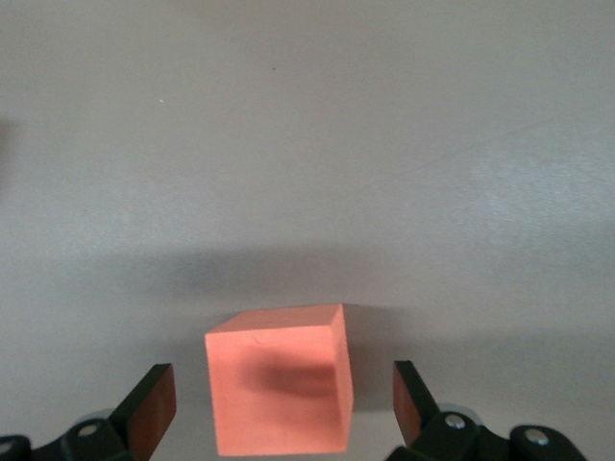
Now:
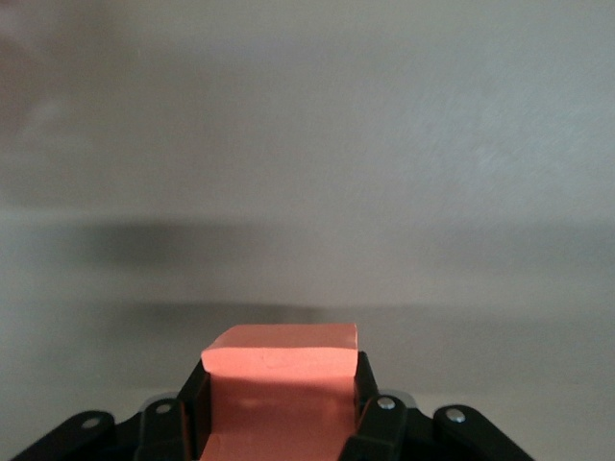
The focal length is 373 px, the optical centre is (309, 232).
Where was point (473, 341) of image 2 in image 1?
out of view
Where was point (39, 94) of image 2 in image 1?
out of view
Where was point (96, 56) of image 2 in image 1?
out of view
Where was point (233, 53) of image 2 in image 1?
[60, 334]
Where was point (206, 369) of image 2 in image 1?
on the gripper
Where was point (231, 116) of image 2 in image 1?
[60, 390]
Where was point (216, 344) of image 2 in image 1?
moved
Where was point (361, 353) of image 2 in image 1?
on the gripper
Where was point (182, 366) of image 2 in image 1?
out of view
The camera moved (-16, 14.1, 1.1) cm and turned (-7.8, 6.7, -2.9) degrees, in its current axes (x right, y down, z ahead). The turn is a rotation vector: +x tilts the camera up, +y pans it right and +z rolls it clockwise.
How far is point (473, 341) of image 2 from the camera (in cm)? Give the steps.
Match in image 1: out of view, so can't triangulate
Depth by eye ≈ 24.7 cm
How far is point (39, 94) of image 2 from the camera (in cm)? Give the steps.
Match in image 1: out of view, so can't triangulate
Depth by eye ≈ 24.0 cm
